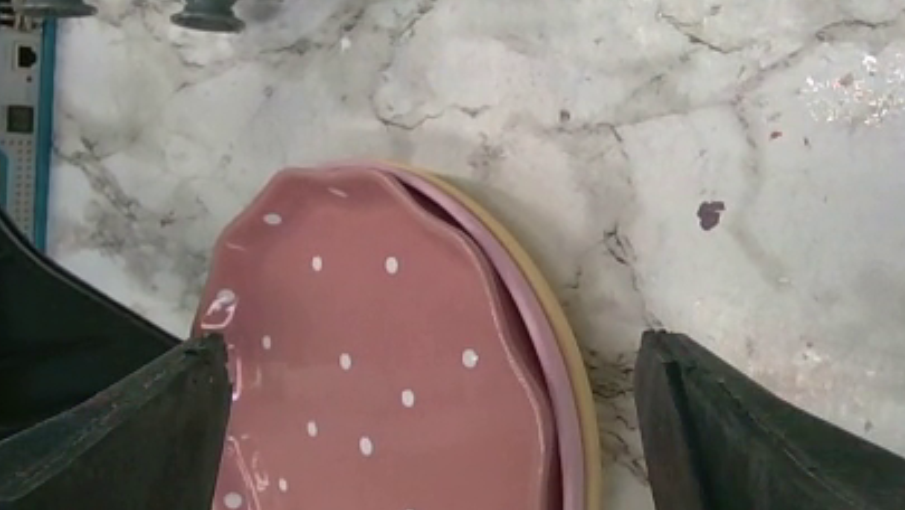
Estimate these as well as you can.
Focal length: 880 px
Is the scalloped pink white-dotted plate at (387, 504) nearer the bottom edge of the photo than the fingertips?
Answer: yes
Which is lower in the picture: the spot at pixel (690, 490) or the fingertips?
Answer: the spot at pixel (690, 490)
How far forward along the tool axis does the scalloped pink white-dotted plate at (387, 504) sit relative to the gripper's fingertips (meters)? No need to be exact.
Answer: 0.05 m
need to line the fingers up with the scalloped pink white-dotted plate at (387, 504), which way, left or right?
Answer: left
